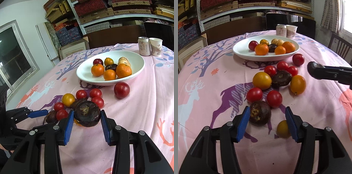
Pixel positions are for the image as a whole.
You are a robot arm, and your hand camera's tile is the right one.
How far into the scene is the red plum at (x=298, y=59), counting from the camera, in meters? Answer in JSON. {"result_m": 0.216}
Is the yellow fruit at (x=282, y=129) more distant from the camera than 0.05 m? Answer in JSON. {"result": true}
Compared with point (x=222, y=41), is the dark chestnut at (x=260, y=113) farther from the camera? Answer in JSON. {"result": false}
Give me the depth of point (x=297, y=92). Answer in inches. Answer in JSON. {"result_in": 6.0}
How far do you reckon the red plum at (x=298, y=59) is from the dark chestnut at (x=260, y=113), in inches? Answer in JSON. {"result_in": 7.3}
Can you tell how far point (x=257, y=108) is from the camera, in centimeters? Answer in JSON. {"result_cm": 12.1}
